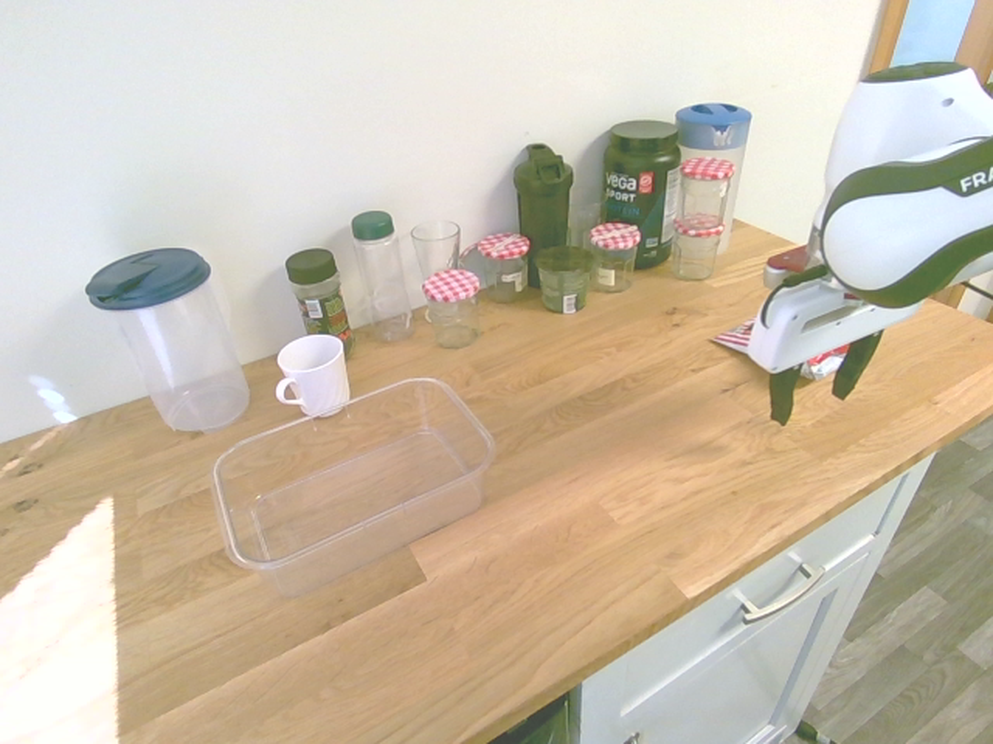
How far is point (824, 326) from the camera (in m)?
0.58
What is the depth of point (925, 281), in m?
0.40
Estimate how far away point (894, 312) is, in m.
0.61
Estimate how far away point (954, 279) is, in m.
0.40
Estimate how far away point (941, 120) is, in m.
0.45
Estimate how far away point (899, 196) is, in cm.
38.9
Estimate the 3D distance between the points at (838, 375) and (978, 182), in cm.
36.5
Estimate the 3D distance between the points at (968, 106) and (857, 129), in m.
0.07
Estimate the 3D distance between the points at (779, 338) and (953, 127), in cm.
20.0
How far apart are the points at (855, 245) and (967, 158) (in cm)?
7.8
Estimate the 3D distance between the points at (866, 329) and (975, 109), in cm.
22.8
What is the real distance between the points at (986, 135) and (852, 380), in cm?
29.9
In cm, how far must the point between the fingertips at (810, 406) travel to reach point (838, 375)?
4.7
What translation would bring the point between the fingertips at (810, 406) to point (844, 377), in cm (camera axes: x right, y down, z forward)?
3.4, -3.3, -0.7
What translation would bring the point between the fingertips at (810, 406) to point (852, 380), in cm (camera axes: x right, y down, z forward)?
3.8, -3.0, -1.5
